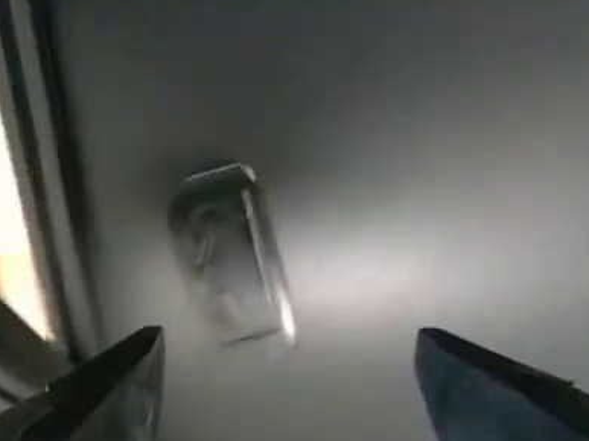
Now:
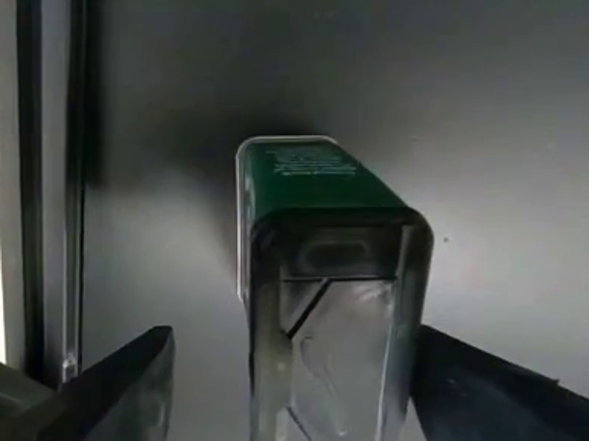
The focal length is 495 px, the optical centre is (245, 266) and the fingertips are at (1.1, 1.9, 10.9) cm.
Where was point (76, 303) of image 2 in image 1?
[96, 319]
